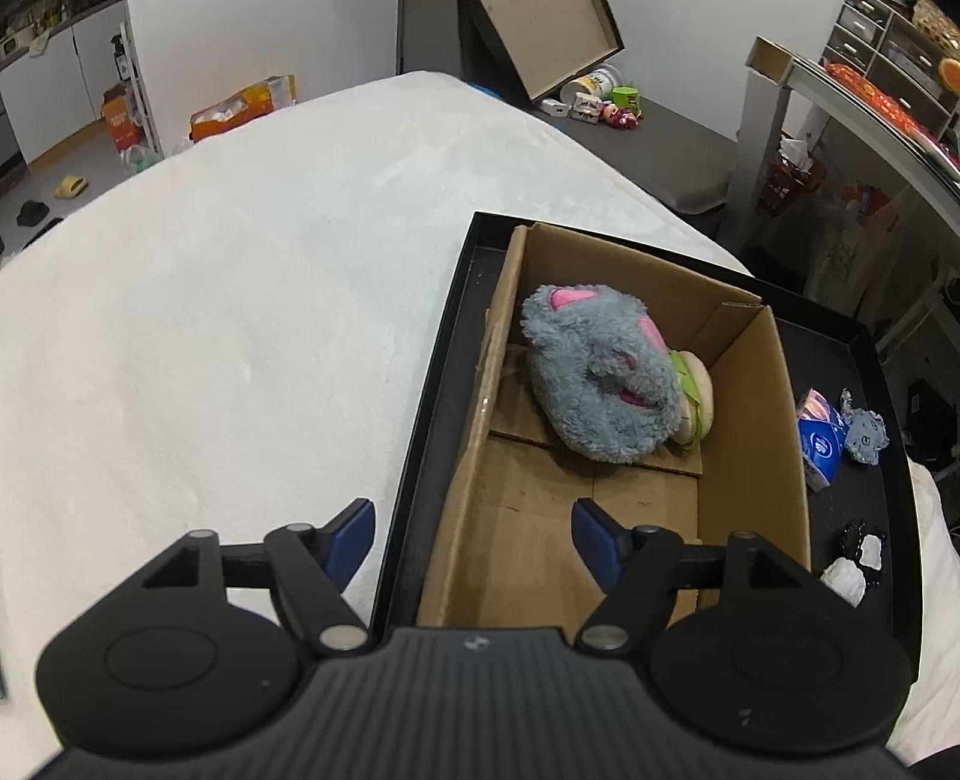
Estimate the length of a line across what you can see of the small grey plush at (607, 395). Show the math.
True span ≈ 9.2 cm
Opposite edges: (587, 285), (619, 462)
Span in pixels = √((619 - 587)² + (462 - 285)²) = 180 px
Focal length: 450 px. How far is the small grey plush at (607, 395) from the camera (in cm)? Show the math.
Depth = focal length × true span / span in pixels = 450 × 9.2 / 180 = 23.0 cm
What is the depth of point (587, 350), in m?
0.20
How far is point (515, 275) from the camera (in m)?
0.19
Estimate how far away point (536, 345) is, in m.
0.22
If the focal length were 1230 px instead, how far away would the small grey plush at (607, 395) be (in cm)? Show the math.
Depth = focal length × true span / span in pixels = 1230 × 9.2 / 180 = 62.9 cm
